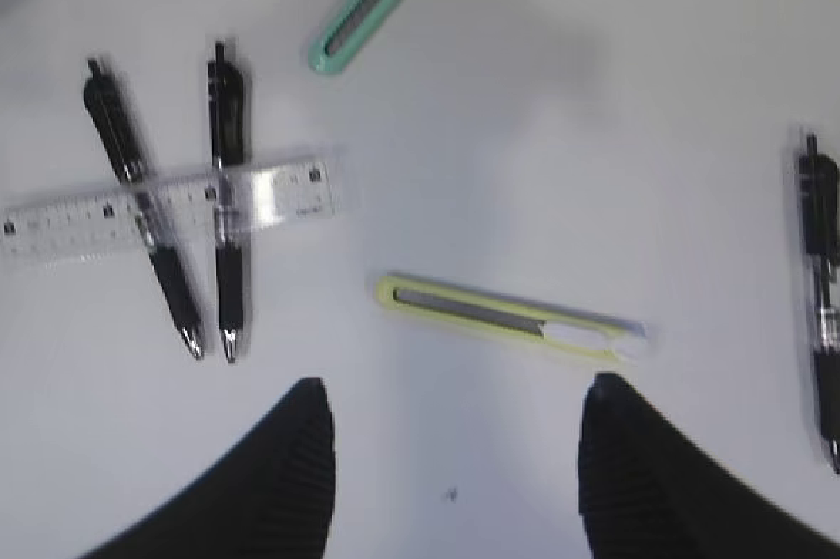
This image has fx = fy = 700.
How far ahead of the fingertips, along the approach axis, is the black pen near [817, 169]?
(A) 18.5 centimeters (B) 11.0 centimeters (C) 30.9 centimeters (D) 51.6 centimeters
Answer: A
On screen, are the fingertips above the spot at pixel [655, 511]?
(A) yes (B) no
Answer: A
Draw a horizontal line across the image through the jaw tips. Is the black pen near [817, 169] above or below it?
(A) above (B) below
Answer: A
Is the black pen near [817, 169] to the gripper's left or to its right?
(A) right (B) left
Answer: A
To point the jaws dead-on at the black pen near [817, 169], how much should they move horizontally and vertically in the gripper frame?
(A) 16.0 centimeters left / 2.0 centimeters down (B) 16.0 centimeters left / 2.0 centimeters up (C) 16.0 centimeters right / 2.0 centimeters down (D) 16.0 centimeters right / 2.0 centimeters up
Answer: C
